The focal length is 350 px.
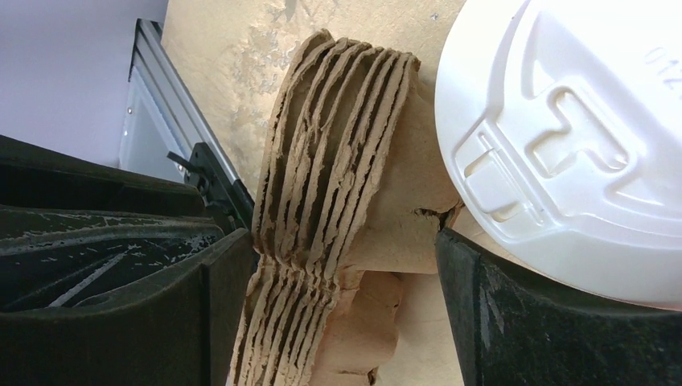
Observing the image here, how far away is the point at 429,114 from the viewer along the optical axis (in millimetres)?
129

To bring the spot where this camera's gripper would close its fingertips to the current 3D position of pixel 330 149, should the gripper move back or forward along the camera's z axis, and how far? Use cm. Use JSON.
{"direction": "back", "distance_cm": 2.8}

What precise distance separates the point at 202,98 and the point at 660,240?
39.3cm

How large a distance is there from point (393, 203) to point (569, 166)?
0.07 metres

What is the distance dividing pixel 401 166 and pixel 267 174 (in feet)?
0.16

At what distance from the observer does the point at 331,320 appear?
17.3 centimetres

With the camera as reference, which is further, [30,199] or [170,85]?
[170,85]

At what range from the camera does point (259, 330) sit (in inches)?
6.78

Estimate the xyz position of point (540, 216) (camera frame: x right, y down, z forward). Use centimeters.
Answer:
(4.1, 0.4, 7.3)

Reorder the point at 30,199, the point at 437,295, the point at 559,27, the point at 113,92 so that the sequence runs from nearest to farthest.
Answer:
1. the point at 559,27
2. the point at 30,199
3. the point at 437,295
4. the point at 113,92

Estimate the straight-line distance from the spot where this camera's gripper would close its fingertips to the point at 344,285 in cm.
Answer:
3.0

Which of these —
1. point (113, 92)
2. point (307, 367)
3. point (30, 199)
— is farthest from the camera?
point (113, 92)

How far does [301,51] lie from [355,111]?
3.1 centimetres

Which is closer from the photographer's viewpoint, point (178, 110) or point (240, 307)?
point (240, 307)

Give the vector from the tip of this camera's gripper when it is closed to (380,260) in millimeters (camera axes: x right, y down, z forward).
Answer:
(16, 12, 1)

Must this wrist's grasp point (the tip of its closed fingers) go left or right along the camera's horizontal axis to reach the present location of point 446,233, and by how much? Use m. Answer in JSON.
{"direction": "right", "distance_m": 0.041}

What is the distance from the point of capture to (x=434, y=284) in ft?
0.72

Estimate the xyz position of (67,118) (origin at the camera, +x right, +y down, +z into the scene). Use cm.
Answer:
(-39.1, -11.2, 48.3)

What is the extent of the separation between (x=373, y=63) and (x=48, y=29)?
1.489 ft

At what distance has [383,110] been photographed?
11.8cm

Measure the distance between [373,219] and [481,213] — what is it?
2.42 inches

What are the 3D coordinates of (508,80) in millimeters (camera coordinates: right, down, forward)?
(34, -25, 74)

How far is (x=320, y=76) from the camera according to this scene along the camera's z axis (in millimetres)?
120

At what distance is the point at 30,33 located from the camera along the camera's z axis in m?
0.38

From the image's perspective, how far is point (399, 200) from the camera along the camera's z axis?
137 millimetres

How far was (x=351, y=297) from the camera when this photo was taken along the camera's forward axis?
0.17 meters
